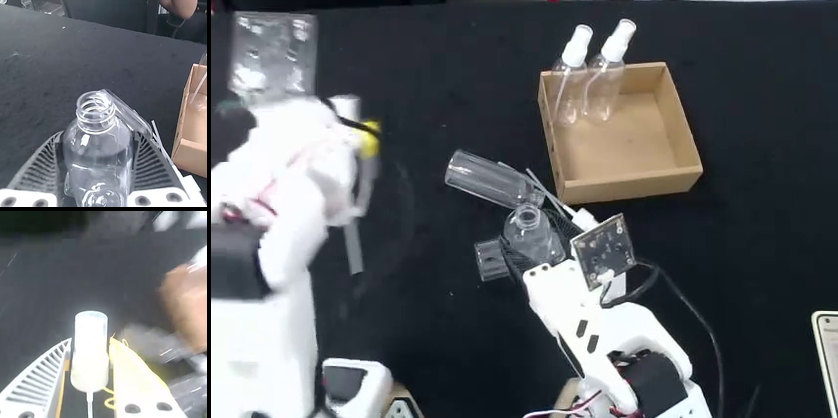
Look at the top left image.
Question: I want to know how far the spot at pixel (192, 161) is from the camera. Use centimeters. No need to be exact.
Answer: Somewhere near 24 centimeters.

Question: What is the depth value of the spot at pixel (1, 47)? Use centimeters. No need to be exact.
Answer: The spot at pixel (1, 47) sits about 53 centimeters away.

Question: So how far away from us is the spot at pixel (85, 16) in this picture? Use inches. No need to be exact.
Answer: The spot at pixel (85, 16) sits about 30 inches away.

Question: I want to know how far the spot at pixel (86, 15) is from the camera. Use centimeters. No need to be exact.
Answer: Roughly 75 centimeters from the viewpoint.

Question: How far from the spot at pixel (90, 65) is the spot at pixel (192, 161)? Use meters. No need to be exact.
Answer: My estimate is 0.30 meters.

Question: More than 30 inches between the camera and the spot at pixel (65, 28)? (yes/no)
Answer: no

